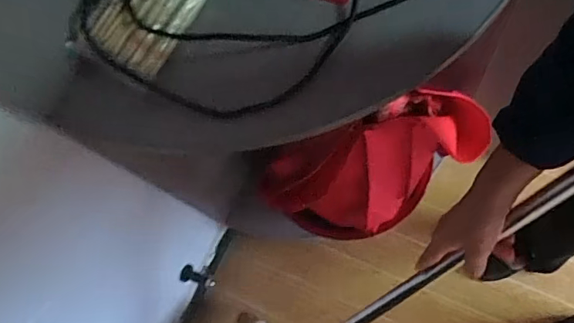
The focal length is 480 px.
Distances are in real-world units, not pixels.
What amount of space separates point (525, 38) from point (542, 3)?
6.2cm

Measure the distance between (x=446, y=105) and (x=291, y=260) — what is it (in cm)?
53.6

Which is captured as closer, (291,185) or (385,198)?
(291,185)

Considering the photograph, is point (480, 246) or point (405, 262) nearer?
point (480, 246)

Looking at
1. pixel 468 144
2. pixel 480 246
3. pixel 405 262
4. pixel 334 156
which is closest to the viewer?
pixel 480 246

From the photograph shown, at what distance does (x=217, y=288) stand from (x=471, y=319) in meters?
0.598

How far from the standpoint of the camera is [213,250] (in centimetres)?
114.3

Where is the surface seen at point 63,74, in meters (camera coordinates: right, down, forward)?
(-0.227, -0.089, 0.523)

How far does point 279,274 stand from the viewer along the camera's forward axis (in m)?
1.143

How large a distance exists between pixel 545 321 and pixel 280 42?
3.029ft

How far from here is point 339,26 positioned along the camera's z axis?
519 millimetres

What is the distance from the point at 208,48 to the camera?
518mm

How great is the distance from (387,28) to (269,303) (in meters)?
0.788

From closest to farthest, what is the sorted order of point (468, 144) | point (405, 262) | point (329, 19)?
point (329, 19)
point (468, 144)
point (405, 262)

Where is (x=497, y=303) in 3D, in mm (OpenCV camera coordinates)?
(488, 328, 1062)

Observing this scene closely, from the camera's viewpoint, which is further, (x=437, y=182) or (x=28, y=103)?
(x=437, y=182)

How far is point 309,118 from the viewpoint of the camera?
1.766 feet

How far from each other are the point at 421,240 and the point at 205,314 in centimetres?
54.8

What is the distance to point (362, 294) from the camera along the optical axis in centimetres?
112.6

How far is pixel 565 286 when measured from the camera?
41.31 inches

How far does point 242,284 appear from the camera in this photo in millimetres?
1155

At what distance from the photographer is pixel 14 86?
508mm

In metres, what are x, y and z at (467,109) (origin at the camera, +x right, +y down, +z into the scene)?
(0.323, -0.093, 0.826)
